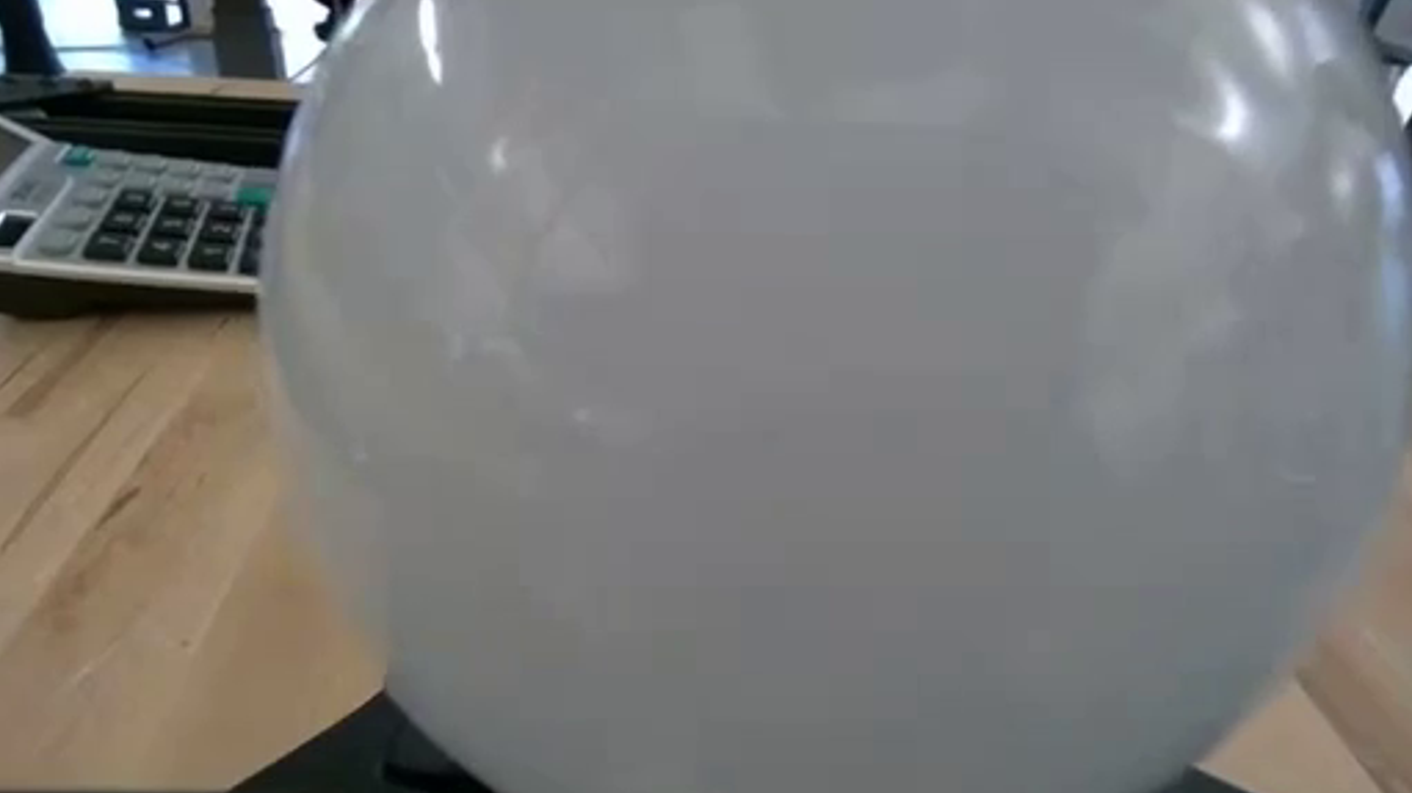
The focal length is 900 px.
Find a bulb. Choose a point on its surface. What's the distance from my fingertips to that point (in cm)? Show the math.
Where the fingertips would meet: pixel (698, 629), depth: about 11.0 cm
Bulb: pixel (844, 297), depth: about 4.8 cm
Forward = object depth - fingertip depth = 4.8 - 11.0 = -6.2 cm
Right of the fingertips: about 0.2 cm
Down from the fingertips: about -2.8 cm
Distance = sqrt(forward^2 + right^2 + down^2) = sqrt((-6.2)^2 + 0.2^2 + (-2.8)^2) = 6.8 cm
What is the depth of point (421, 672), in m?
0.060
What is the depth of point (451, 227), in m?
0.054
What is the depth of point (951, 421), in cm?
4.8
